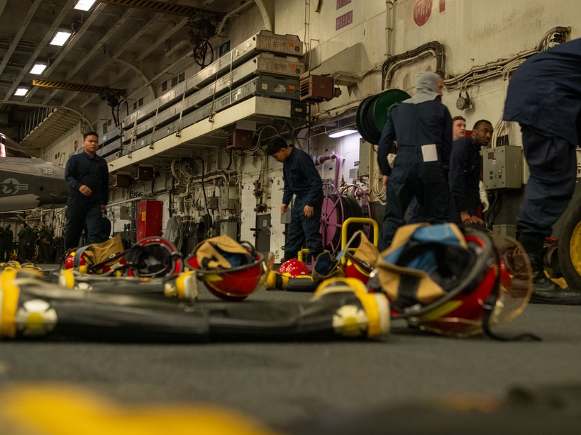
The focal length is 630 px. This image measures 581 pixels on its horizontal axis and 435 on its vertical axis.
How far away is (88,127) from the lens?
839 inches

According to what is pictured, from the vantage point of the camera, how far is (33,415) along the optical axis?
63cm

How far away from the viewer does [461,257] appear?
193 cm

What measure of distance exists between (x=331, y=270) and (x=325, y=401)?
9.34ft

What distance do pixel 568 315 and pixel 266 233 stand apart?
8.59m

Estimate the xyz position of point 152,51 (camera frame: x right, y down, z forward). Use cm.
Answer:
(-354, -428, 1622)

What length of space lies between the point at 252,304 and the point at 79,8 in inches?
476

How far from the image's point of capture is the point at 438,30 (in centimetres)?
789

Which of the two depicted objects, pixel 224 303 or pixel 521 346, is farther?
pixel 224 303

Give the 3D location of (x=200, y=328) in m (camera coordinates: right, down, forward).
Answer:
(-0.24, 0.29, 1.65)

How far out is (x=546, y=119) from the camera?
346 cm

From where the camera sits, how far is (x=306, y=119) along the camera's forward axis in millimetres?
10066

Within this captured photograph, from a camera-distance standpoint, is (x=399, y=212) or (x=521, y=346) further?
(x=399, y=212)

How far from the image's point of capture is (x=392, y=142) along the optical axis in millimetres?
5020

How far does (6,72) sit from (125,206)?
507 centimetres

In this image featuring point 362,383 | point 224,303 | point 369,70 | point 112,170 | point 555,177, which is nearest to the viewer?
point 362,383

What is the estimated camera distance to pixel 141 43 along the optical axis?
15.9 metres

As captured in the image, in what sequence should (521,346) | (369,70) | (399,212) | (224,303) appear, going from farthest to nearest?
(369,70) > (399,212) > (224,303) > (521,346)

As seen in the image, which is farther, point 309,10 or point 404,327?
point 309,10

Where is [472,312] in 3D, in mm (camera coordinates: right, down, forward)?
(549, 286, 1894)

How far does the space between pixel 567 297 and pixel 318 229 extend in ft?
9.02

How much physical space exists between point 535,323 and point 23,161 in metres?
9.03

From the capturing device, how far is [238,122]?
10.8m
